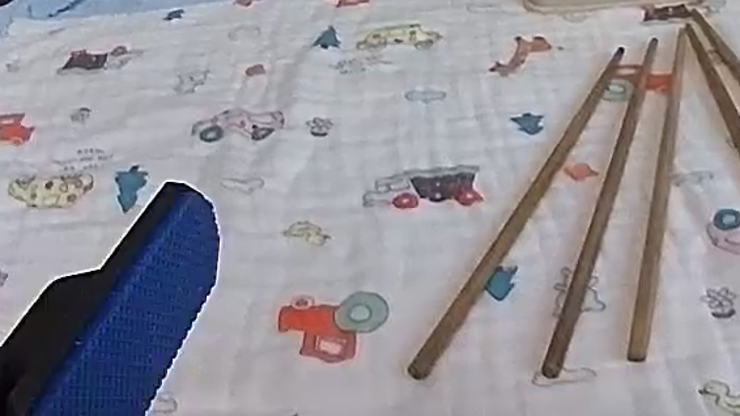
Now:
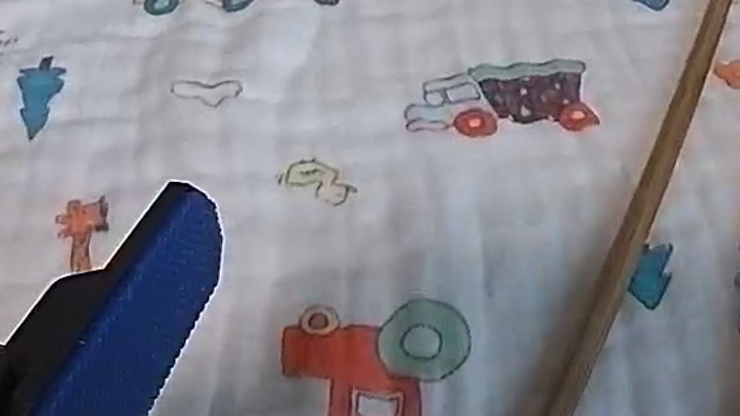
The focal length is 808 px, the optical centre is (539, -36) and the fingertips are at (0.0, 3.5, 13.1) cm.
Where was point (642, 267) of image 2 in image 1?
[495, 278]
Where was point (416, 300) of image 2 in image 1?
[359, 292]
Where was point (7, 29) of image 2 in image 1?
[104, 150]
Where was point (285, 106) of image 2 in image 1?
[291, 194]
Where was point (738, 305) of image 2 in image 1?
[554, 300]
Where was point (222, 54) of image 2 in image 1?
[251, 164]
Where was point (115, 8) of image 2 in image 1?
[180, 138]
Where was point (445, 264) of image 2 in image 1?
[380, 277]
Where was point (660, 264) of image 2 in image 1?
[508, 277]
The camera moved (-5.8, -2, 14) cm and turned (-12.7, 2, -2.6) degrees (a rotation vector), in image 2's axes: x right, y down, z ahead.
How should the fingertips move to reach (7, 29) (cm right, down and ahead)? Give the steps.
In image 1: (104, 150)
Lens distortion: too large to triangulate
Depth ≈ 24.3 cm
Right of the camera ≈ -19.1 cm
Down from the camera ≈ 2.3 cm
Offset = (right, down, depth) - fingertips = (-19.1, 2.3, 24.3) - (0.0, 3.5, 13.1) = (-19.1, -1.2, 11.2) cm
If I closed now, would that point be between the fingertips? no
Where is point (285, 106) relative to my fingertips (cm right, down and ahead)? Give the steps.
In image 1: (291, 194)
Lens distortion: too large to triangulate
Depth ≈ 22.6 cm
Right of the camera ≈ -7.4 cm
Down from the camera ≈ 4.2 cm
Offset = (right, down, depth) - fingertips = (-7.4, 4.2, 22.6) - (0.0, 3.5, 13.1) = (-7.4, 0.7, 9.5) cm
If I closed now, would that point be between the fingertips? no
